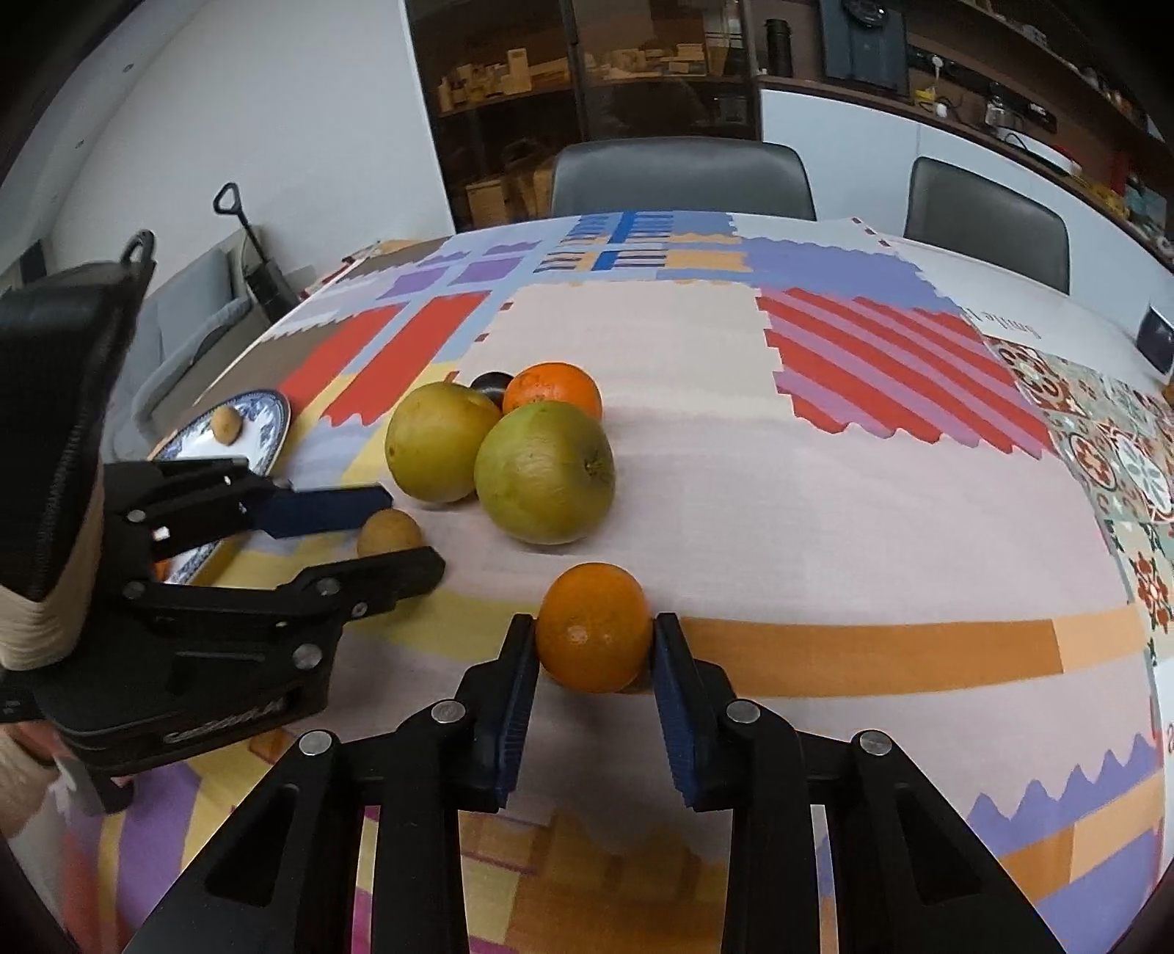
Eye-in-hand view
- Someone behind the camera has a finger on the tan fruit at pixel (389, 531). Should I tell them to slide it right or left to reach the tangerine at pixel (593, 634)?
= right
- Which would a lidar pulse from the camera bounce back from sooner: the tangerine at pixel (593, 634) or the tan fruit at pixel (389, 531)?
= the tangerine
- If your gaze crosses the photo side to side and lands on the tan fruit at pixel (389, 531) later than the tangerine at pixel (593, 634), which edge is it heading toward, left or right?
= left
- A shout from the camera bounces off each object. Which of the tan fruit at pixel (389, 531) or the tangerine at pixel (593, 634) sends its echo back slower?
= the tan fruit
